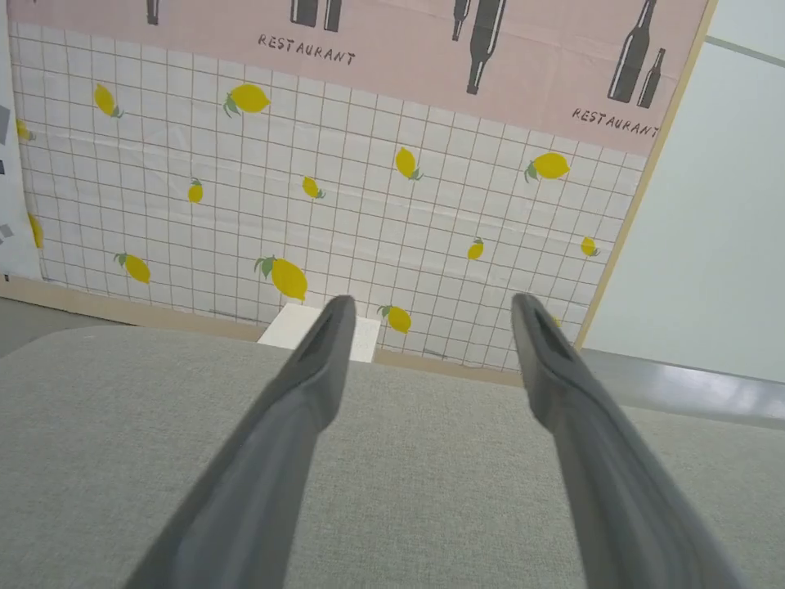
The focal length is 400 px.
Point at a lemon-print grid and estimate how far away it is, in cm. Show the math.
Position in the image: (110, 174)
Endpoints: (22, 148), (602, 267)
Span in the image = √((602 − 22)² + (267 − 148)²) = 592 px
Actual span ≈ 125.3 cm
Distance from the camera = focal length × actual span / span in the image = 400 × 125.3 / 592 = 84.7 cm
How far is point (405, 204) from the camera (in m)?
0.829
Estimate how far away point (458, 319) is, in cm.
93.0
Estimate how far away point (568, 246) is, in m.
0.860
